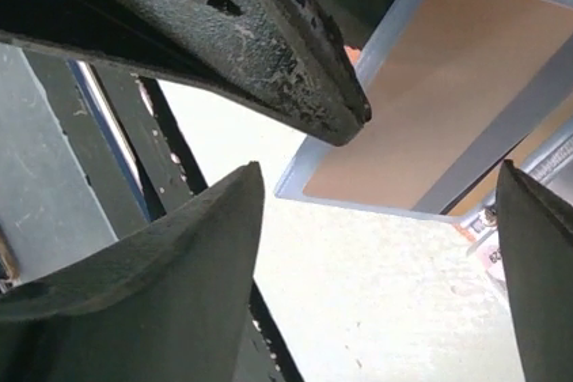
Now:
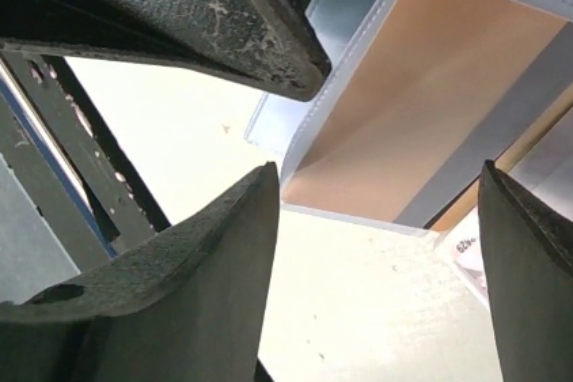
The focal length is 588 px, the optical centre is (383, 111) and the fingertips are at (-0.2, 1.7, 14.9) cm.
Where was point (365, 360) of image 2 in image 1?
[404, 370]
